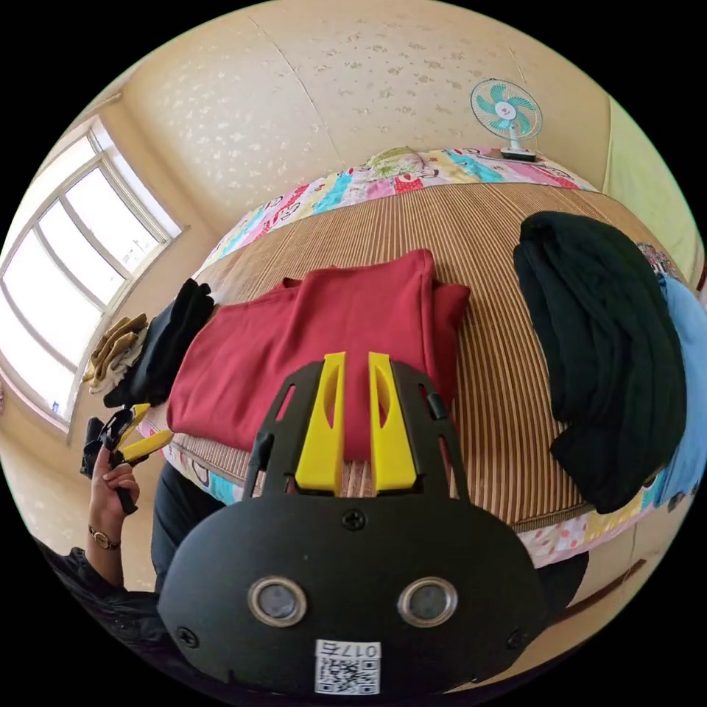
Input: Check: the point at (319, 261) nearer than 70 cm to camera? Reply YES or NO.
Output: YES.
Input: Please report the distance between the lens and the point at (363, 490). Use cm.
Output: 20.6 cm.
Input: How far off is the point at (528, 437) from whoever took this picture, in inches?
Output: 6.8 in.
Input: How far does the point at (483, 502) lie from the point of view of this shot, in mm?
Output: 160 mm.
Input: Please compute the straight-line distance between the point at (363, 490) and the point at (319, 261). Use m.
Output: 0.516 m.
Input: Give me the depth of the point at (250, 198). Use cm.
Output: 131.9 cm.
